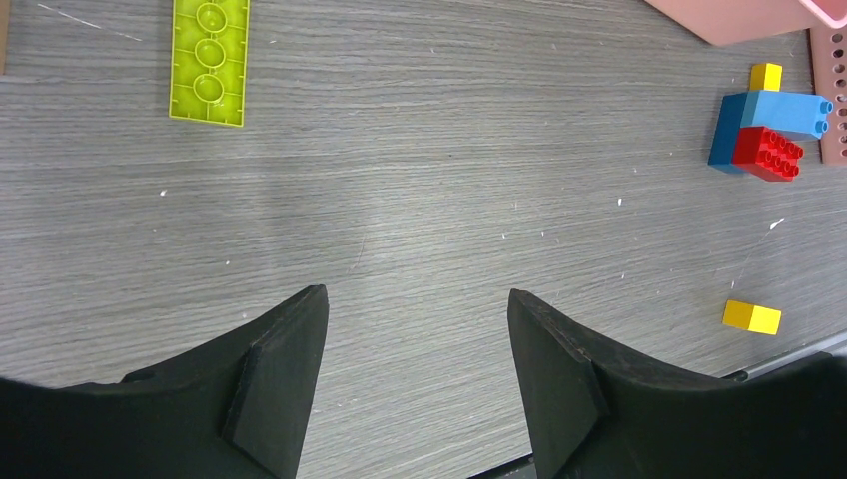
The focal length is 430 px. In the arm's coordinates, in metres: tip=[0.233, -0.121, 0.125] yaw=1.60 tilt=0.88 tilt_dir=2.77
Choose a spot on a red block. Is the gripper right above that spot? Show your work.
Red block: pixel (766, 155)
Where the gripper would land: (333, 257)
Gap right in the picture ≈ 0.345 m
Gap up in the picture ≈ 0.072 m
Picture right, in the arm's axes = (cos(yaw), sin(yaw)) = (cos(1.60), sin(1.60)) = (-0.029, 1.000)
Picture up, in the arm's axes = (-sin(yaw), cos(yaw)) = (-1.000, -0.029)
Move = gap right * picture right + gap up * picture up = 0.345 * (-0.029, 1.000) + 0.072 * (-1.000, -0.029) = (-0.082, 0.343) m
Goal = tip + move = (0.233, -0.121) + (-0.082, 0.343) = (0.151, 0.222) m
Length of the move = sqrt((-0.082)^2 + 0.343^2) = 0.353 m
Lined up (within 0.02 m)? 0.353 >= 0.02, so no
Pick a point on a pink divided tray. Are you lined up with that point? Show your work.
Pink divided tray: pixel (727, 22)
Where the gripper would land: (333, 257)
Gap right in the picture ≈ 0.289 m
Gap up in the picture ≈ 0.168 m
Picture right, in the arm's axes = (cos(yaw), sin(yaw)) = (cos(1.60), sin(1.60)) = (-0.029, 1.000)
Picture up, in the arm's axes = (-sin(yaw), cos(yaw)) = (-1.000, -0.029)
Move = gap right * picture right + gap up * picture up = 0.289 * (-0.029, 1.000) + 0.168 * (-1.000, -0.029) = (-0.176, 0.284) m
Goal = tip + move = (0.233, -0.121) + (-0.176, 0.284) = (0.057, 0.163) m
Length of the move = sqrt((-0.176)^2 + 0.284^2) = 0.334 m
Lined up (within 0.02 m)? 0.334 >= 0.02, so no
